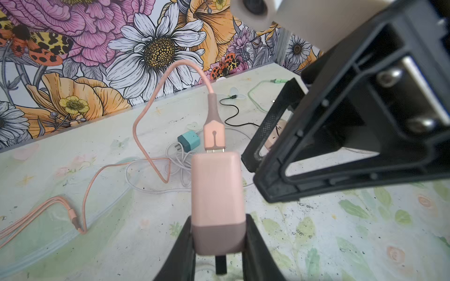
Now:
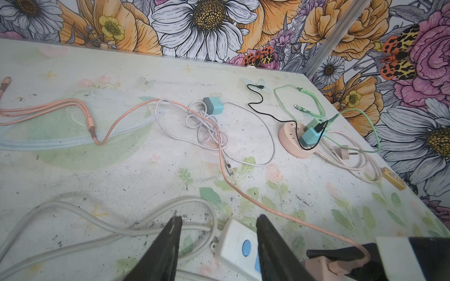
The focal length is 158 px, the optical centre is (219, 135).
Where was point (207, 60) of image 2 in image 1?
[175, 91]
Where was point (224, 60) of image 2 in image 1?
[192, 84]
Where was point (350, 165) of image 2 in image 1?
hidden
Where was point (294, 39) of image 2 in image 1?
[251, 36]
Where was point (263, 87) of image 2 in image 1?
[236, 96]
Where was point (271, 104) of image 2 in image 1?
[249, 111]
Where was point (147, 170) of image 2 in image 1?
[138, 241]
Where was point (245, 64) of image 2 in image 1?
[213, 78]
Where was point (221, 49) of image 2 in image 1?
[185, 76]
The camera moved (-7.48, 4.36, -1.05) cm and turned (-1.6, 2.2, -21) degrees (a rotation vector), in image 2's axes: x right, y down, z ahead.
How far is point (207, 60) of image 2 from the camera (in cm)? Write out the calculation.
Same point in image 1: (175, 91)
Lens distortion: small, but non-square pixels can throw off triangulation
Depth: about 61.7 cm
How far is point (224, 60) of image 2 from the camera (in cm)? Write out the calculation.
Same point in image 1: (192, 84)
Lens distortion: small, but non-square pixels can throw off triangulation
Depth: about 63.9 cm
